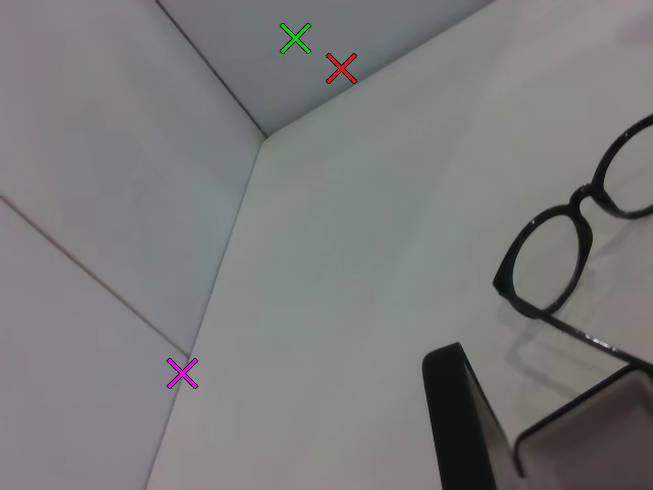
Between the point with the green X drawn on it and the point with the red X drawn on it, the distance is 2.7 in.
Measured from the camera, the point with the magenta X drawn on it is 20.8 in away.
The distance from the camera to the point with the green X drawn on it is 29.9 in.
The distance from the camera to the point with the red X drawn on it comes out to 30.8 in.
